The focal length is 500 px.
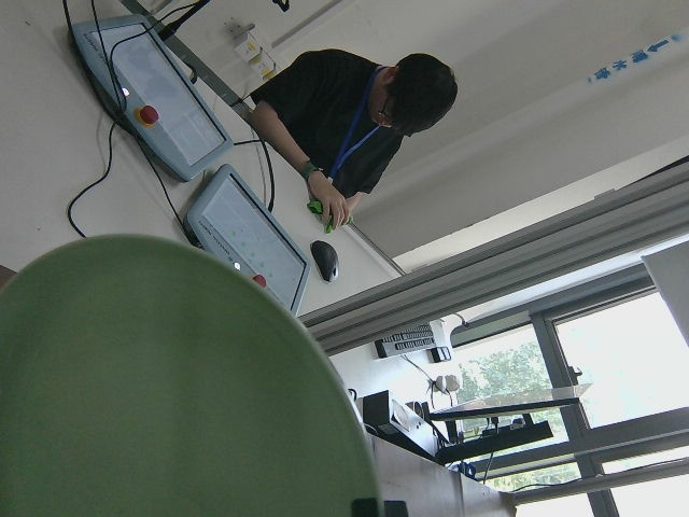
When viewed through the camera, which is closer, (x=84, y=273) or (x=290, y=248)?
(x=84, y=273)

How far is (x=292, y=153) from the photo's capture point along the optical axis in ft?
4.446

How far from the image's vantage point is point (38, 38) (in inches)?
29.55

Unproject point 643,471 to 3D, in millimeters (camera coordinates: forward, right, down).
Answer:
(1322, 794, 560)

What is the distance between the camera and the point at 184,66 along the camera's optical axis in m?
1.028

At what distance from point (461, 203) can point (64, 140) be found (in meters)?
2.045

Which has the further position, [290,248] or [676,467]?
[676,467]

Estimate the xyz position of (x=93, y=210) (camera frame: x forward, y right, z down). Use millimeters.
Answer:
(720, -363, -72)

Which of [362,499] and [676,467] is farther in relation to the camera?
[676,467]

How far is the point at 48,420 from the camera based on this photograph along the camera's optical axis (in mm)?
205

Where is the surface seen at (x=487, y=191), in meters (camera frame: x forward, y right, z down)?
(2.454, 0.700, -0.341)

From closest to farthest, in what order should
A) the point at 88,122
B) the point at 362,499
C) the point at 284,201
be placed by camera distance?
1. the point at 362,499
2. the point at 88,122
3. the point at 284,201

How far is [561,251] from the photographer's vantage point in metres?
0.460

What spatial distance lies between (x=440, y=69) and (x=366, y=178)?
0.427 meters

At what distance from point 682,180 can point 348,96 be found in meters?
1.179

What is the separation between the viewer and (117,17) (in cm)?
87.6

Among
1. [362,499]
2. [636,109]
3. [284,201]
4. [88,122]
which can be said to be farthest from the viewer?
[636,109]

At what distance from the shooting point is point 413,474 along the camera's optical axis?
3.391 feet

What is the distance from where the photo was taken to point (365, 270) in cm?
146.6

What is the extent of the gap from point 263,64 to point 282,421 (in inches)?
95.07

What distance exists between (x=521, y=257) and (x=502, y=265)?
0.019m

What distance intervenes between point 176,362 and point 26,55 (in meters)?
0.726

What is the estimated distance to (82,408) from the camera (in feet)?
0.679
